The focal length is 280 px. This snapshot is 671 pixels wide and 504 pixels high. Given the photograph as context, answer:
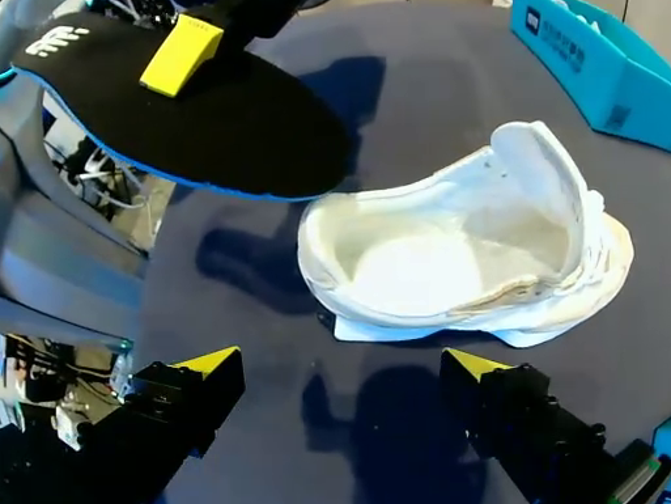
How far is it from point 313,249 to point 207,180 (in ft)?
0.192

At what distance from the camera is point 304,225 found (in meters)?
0.134

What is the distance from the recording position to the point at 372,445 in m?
0.183

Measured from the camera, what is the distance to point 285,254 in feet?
0.893

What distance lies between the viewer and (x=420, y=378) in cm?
19.7

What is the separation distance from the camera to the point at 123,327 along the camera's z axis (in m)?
0.527

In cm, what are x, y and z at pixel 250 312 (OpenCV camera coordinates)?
(-8.3, 5.9, 25.7)

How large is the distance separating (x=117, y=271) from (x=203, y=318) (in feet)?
1.410

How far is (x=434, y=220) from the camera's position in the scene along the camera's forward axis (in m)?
0.189

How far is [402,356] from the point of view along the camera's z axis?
208 millimetres

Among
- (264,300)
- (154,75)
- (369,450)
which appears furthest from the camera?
(264,300)

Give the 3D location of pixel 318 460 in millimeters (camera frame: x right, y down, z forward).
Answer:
(-16, 178, 187)

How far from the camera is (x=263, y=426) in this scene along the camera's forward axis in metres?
0.209

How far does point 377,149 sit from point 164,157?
0.251m

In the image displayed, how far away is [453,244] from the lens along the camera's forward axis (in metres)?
0.196

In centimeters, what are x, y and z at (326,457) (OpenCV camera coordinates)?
(-0.9, 17.4, 18.6)

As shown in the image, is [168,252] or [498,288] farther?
[168,252]

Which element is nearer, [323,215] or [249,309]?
[323,215]

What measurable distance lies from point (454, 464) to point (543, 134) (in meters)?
0.234

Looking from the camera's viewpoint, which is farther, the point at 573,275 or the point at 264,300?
the point at 264,300

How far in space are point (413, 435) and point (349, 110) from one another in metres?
0.377

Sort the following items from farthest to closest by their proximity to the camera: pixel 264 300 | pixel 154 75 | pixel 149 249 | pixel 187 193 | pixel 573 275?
pixel 149 249 → pixel 187 193 → pixel 264 300 → pixel 573 275 → pixel 154 75

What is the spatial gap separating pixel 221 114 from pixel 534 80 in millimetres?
473
